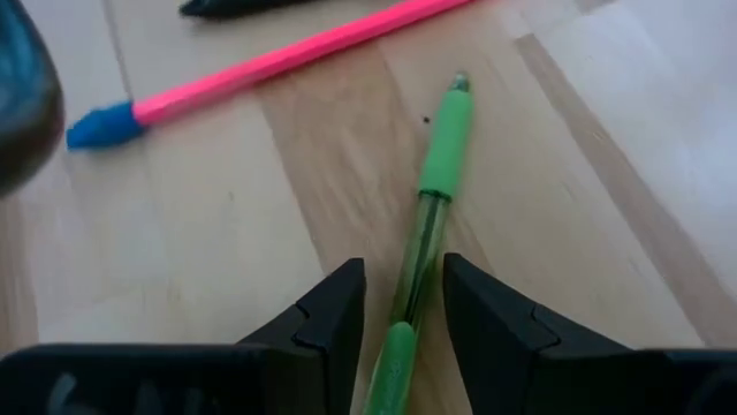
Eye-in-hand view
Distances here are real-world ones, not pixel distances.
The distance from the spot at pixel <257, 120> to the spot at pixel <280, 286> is 5.6 centimeters.
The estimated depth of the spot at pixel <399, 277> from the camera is 10.8 centimeters.
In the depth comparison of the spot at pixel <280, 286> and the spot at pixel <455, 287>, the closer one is the spot at pixel <455, 287>.
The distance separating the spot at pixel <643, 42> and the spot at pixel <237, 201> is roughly 14.3 centimeters.
